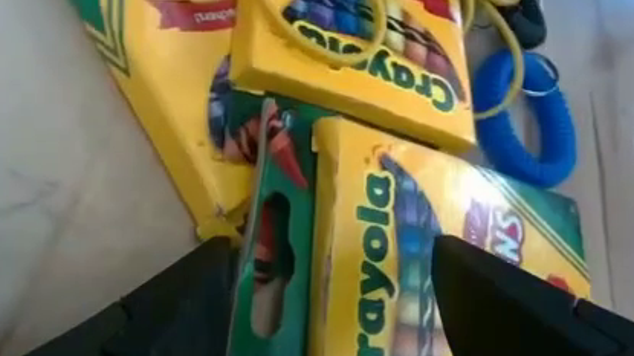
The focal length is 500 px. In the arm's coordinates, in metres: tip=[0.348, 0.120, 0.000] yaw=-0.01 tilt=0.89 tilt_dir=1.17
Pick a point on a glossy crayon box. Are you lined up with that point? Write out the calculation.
Glossy crayon box: at (402, 193)
Going straight down, the gripper lands at: (345, 267)
Offset right in the image ≈ 0.014 m
Offset up in the image ≈ 0.018 m
Image right, in the arm's axes = (cos(yaw), sin(yaw)) = (cos(-0.01), sin(-0.01)) = (1.000, -0.010)
Image up, in the arm's axes = (-sin(yaw), cos(yaw)) = (0.010, 1.000)
Move = offset right × image right + offset up × image up = 0.014 × (1.000, -0.010) + 0.018 × (0.010, 1.000) = (0.014, 0.018) m
Target = tip + move = (0.348, 0.120) + (0.014, 0.018) = (0.362, 0.138) m
Length of the move = √(0.014² + 0.018²) = 0.023 m
Lined up (within 0.02 m)? 0.023 ≥ 0.02, so no
